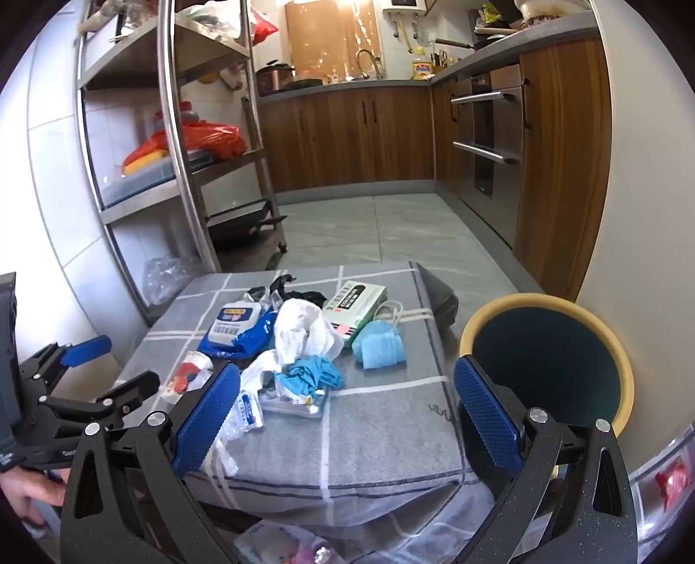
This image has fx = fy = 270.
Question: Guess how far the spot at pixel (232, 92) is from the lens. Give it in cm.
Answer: Somewhere near 121.6 centimeters.

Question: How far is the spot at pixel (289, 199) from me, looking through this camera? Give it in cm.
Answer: Roughly 178.4 centimeters from the viewpoint.

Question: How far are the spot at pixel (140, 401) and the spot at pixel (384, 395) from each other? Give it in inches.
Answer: Best guess: 9.4 inches.

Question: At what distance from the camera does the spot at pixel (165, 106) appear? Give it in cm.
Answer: 34.9 centimeters.

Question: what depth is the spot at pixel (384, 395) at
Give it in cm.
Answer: It's about 27.8 centimeters away.

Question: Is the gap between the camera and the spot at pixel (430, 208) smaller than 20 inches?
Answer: nope

